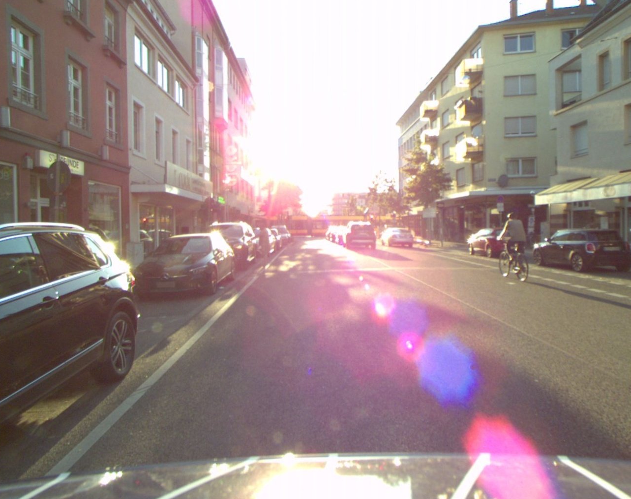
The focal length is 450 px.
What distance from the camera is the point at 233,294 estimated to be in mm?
11466

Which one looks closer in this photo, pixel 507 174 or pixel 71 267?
pixel 71 267

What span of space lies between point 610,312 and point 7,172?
1280 cm

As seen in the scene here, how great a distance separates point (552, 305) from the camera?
888cm

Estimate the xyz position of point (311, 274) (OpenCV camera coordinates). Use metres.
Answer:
(-0.11, 0.82, 14.88)

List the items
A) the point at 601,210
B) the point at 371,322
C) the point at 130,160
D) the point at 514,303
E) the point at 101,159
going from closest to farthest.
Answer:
the point at 371,322, the point at 514,303, the point at 101,159, the point at 130,160, the point at 601,210

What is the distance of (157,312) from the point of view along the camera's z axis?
31.3ft

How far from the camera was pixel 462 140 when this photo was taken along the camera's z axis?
3828 centimetres

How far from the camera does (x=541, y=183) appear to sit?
32032 millimetres

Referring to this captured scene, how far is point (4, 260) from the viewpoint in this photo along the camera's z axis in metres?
3.52

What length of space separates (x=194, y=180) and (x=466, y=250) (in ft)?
55.6

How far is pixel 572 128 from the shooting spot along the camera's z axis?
22.0 metres

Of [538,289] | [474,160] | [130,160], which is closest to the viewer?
[538,289]

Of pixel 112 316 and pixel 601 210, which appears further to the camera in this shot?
pixel 601 210

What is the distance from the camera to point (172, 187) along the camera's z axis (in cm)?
1779

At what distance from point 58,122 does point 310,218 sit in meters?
59.7

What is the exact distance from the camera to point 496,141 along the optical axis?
32.6 m

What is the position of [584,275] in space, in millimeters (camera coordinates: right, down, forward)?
(8720, 834, 14193)

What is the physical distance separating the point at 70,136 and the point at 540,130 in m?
30.7

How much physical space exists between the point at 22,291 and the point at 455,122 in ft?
134

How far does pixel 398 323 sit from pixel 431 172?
27.9 m

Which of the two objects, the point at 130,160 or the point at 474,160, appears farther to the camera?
the point at 474,160

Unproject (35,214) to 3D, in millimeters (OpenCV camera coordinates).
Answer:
(-7289, -933, 11993)
